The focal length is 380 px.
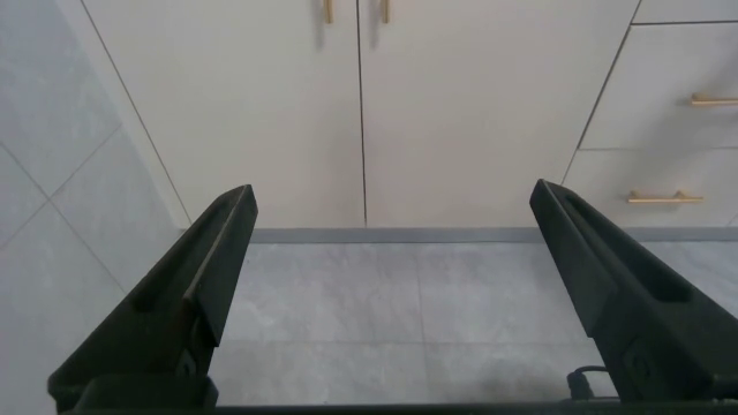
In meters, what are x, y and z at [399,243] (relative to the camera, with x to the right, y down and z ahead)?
(0.087, 0.089, 1.047)

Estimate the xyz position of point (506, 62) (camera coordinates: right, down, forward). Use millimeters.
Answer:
(234, -252, 630)

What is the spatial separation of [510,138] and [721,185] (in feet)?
1.771

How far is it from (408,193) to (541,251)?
17.28 inches

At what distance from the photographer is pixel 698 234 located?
3.307 feet

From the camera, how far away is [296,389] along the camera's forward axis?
2.553 ft

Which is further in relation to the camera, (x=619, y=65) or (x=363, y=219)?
(x=363, y=219)

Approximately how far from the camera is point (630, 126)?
2.362ft

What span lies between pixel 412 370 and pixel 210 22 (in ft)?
2.471

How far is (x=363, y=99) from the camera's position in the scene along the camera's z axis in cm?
68.0

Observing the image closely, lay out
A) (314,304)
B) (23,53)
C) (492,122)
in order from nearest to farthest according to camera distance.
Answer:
(23,53), (492,122), (314,304)

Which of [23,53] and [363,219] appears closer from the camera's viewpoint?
[23,53]

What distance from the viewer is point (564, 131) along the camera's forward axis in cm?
73.0

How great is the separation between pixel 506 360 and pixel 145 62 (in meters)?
0.905

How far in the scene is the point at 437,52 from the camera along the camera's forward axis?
0.617m

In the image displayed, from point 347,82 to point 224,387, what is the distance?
2.173 feet

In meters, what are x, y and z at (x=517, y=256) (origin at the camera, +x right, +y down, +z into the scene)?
(0.401, 0.120, 1.008)

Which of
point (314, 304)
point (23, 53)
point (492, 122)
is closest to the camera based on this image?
point (23, 53)

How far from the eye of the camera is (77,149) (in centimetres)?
59.5

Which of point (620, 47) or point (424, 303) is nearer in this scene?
point (620, 47)

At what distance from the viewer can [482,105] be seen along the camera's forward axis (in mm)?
688

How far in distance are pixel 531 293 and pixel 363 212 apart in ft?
1.512

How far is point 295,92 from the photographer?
0.670 m
